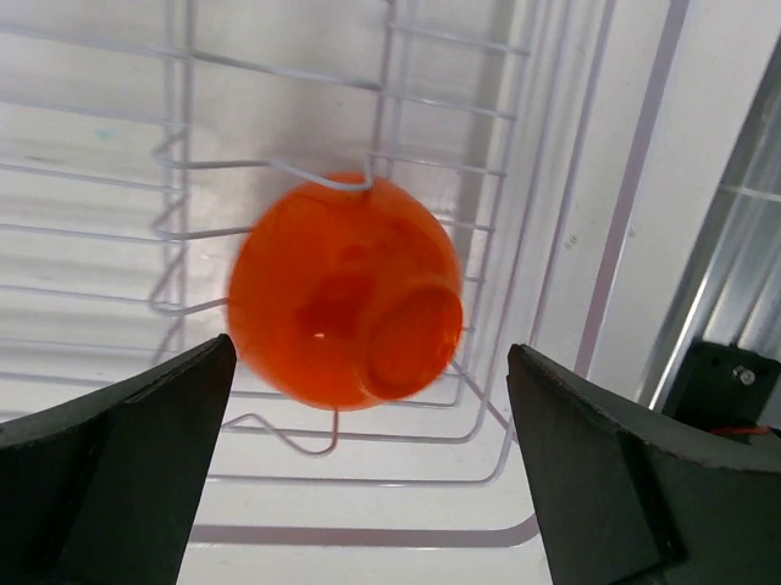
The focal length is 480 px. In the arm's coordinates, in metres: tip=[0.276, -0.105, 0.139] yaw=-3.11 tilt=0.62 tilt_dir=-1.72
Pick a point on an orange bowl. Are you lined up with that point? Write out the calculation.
Orange bowl: at (345, 316)
Spot straight below the gripper: (363, 321)
Error right in the picture ≈ -0.007 m
Error up in the picture ≈ 0.002 m
Picture right, in the arm's axes = (cos(yaw), sin(yaw)) = (cos(-3.11), sin(-3.11)) = (-1.000, -0.032)
Picture up, in the arm's axes = (-sin(yaw), cos(yaw)) = (0.032, -1.000)
Move = error right × picture right + error up × picture up = -0.007 × (-1.000, -0.032) + 0.002 × (0.032, -1.000) = (0.007, -0.002) m
New position = tip + move = (0.276, -0.105) + (0.007, -0.002) = (0.283, -0.107) m
Distance to move = √(0.007² + (-0.002)²) = 0.007 m
Lined up (within 0.02 m)? 0.007 < 0.02, so yes
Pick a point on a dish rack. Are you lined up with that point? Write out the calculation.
Dish rack: at (159, 219)
Spot straight below the gripper: (363, 321)
Error right in the picture ≈ -0.104 m
Error up in the picture ≈ 0.027 m
Picture right, in the arm's axes = (cos(yaw), sin(yaw)) = (cos(-3.11), sin(-3.11)) = (-1.000, -0.032)
Picture up, in the arm's axes = (-sin(yaw), cos(yaw)) = (0.032, -1.000)
Move = error right × picture right + error up × picture up = -0.104 × (-1.000, -0.032) + 0.027 × (0.032, -1.000) = (0.105, -0.024) m
New position = tip + move = (0.276, -0.105) + (0.105, -0.024) = (0.381, -0.129) m
Distance to move = √(0.105² + (-0.024)²) = 0.108 m
Lined up (within 0.02 m)? 0.108 ≥ 0.02, so no
